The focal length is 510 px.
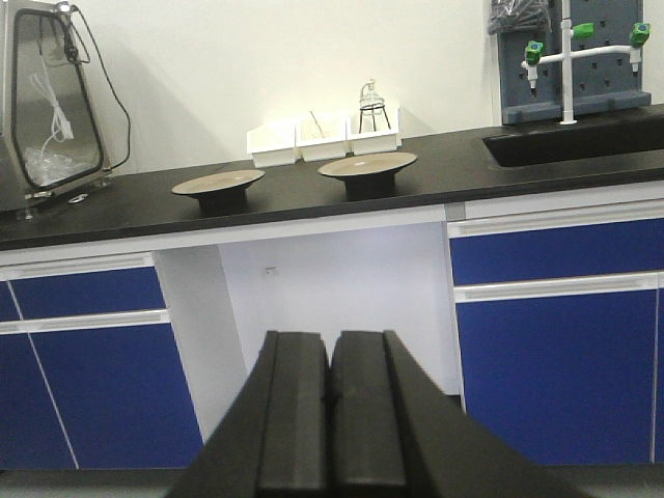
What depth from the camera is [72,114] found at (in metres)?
1.667

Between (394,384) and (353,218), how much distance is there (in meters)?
0.976

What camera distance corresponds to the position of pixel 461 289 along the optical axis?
1.098 meters

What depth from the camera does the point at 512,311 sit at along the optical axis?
1.093 metres

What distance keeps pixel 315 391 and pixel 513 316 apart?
1.089 metres

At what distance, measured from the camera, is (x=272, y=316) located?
1.609 m

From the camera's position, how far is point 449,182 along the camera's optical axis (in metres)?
1.087

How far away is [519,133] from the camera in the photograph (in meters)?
1.487

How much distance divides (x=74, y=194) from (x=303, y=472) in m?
1.745

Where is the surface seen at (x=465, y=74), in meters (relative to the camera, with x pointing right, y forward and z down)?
(0.427, 1.646, -0.506)

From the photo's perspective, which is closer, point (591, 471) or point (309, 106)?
point (591, 471)

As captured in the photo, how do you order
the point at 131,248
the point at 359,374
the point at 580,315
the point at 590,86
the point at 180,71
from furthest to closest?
the point at 180,71 → the point at 590,86 → the point at 131,248 → the point at 580,315 → the point at 359,374

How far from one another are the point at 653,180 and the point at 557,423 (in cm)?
56.8

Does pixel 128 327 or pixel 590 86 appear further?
pixel 590 86

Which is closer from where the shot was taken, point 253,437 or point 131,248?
point 253,437

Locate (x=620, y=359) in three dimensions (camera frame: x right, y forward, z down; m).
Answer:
(0.605, 1.084, 0.265)

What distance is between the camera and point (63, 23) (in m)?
1.640

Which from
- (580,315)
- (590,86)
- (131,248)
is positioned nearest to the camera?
(580,315)

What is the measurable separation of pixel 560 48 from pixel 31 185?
1568mm

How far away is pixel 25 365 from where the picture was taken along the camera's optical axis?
1.361 meters

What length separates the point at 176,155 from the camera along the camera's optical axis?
1.898 metres

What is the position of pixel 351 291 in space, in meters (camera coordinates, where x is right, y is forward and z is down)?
(0.059, 1.539, 0.175)

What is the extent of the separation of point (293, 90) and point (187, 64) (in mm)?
380
